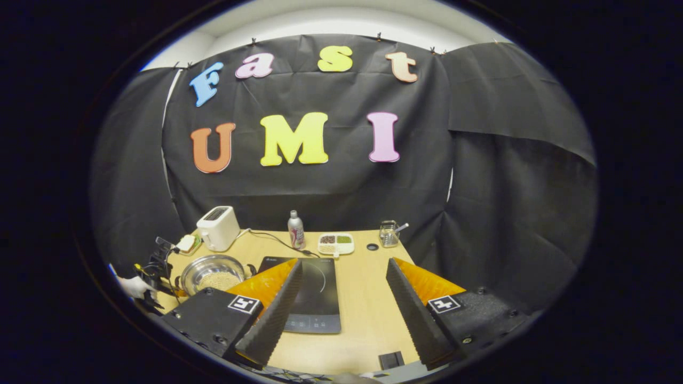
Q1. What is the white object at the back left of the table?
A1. It looks like a white toaster.

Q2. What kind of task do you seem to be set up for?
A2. Probably cooking or preparing food

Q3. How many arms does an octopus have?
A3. Eight

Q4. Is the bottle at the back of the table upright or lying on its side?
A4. Upright

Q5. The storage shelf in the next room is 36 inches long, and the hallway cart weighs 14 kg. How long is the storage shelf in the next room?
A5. 36 inches

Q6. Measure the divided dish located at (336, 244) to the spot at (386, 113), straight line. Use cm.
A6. Approximately 73.7 centimetres.

